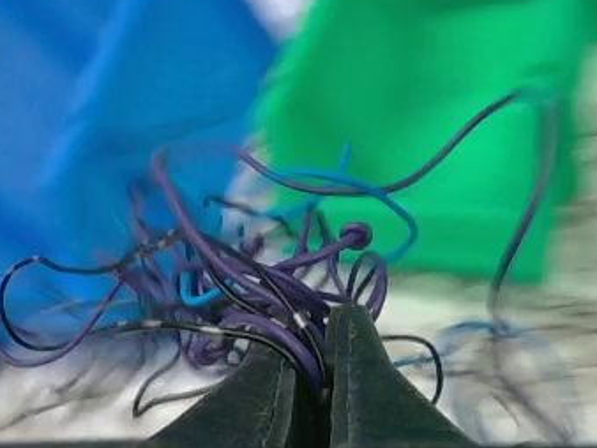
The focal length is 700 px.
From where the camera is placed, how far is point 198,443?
77 mm

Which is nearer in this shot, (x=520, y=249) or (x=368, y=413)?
(x=368, y=413)

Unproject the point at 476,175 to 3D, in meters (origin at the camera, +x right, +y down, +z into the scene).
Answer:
(0.083, -0.023, 0.318)

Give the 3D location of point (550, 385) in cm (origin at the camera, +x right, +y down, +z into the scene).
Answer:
(9.6, 6.1, 25.5)

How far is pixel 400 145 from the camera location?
34.9cm

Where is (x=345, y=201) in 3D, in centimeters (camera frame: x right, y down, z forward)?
(2.0, -0.9, 29.0)

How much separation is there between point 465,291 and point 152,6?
0.652 feet

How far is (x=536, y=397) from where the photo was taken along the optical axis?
0.255 m

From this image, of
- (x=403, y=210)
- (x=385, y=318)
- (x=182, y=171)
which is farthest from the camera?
(x=182, y=171)

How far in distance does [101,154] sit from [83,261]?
0.046 metres

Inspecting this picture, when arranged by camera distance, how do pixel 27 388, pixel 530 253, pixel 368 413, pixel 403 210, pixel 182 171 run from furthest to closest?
1. pixel 27 388
2. pixel 182 171
3. pixel 403 210
4. pixel 530 253
5. pixel 368 413

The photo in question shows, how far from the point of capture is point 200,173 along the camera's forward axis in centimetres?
36.7

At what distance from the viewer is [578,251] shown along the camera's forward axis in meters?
0.277

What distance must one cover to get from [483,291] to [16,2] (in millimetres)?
333

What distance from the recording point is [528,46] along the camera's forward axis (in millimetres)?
242

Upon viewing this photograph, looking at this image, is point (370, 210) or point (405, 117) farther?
point (405, 117)

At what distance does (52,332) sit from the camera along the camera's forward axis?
36.4 cm

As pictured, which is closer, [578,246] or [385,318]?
[578,246]

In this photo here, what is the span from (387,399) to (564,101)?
0.183 m

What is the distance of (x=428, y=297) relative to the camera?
0.300 m

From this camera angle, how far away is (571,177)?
276mm

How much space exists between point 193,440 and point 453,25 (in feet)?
1.113

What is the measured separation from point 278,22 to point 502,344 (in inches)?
10.88
